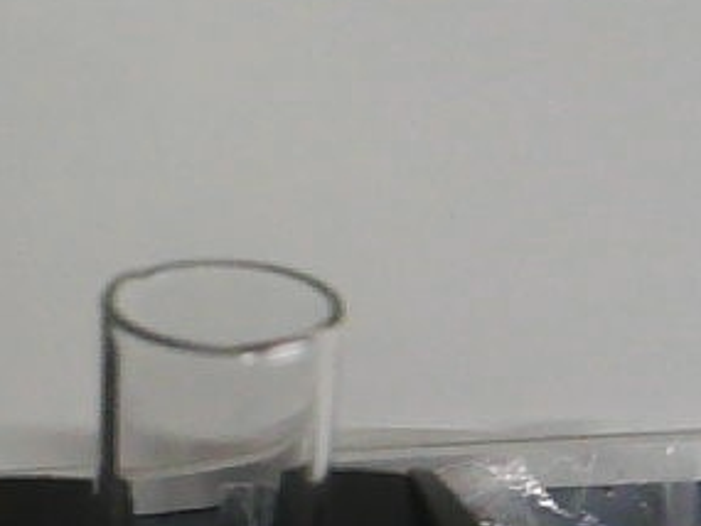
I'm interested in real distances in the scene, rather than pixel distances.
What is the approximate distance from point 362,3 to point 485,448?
0.868 ft

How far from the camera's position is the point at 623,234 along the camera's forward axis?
28.20 inches

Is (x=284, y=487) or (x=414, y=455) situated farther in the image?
(x=414, y=455)

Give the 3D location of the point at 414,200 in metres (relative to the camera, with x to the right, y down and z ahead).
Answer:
(0.036, -0.036, 0.711)

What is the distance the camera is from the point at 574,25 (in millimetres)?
692

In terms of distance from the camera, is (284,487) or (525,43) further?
(525,43)

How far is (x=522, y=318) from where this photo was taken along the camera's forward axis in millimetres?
726

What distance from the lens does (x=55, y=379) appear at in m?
0.734

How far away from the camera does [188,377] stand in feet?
0.374

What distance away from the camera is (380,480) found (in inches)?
4.39

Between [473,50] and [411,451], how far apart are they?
0.233m

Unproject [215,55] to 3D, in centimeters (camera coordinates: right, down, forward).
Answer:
(-7.7, -11.9, 69.4)

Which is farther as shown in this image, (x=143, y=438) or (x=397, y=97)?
(x=397, y=97)

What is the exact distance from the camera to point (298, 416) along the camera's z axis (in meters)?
0.115

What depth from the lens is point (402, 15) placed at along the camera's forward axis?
2.263ft

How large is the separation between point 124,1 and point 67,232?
0.141 meters

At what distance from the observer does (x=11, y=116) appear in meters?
0.702

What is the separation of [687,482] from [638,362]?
7.1 centimetres

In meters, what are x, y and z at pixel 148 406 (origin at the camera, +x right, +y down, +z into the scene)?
(-0.019, 0.013, 0.113)

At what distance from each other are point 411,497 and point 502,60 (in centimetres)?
60.5

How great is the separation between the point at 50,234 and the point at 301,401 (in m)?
0.625
